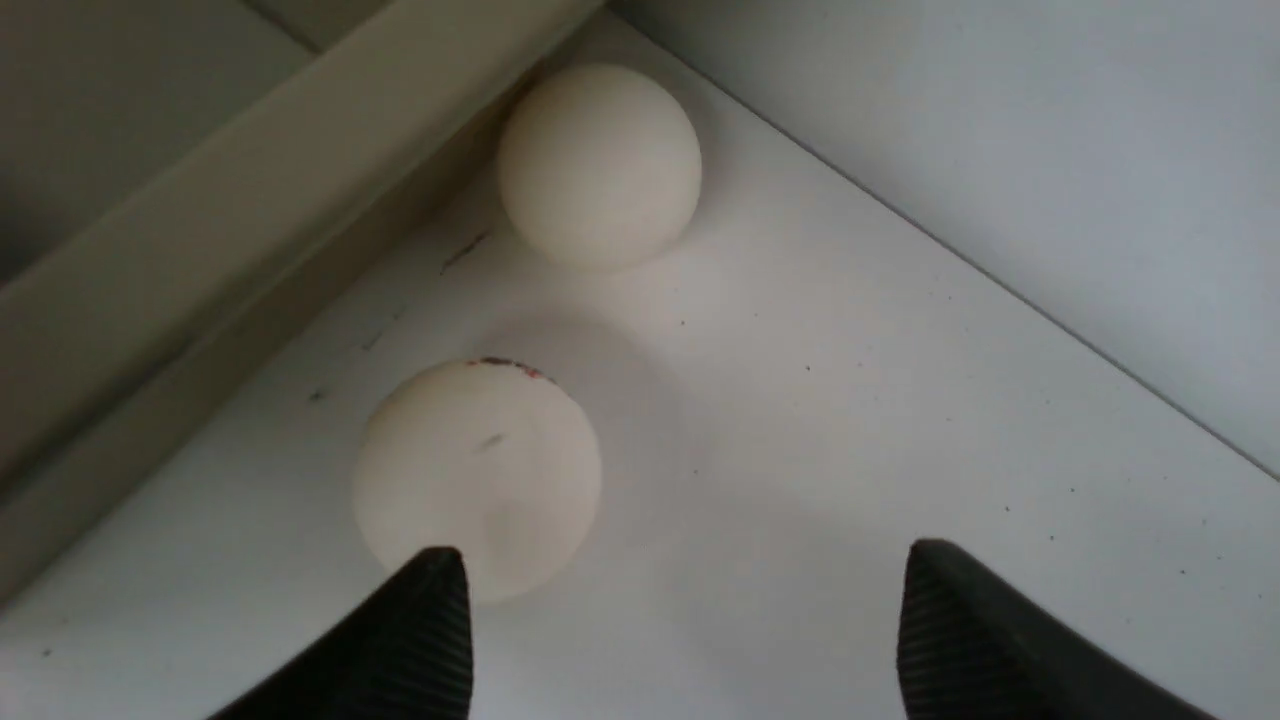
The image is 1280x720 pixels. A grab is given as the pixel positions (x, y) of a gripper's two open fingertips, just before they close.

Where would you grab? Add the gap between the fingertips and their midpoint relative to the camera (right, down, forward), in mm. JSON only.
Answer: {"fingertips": [[289, 487], [653, 491]], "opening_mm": 64, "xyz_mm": [-32, 20, 163]}

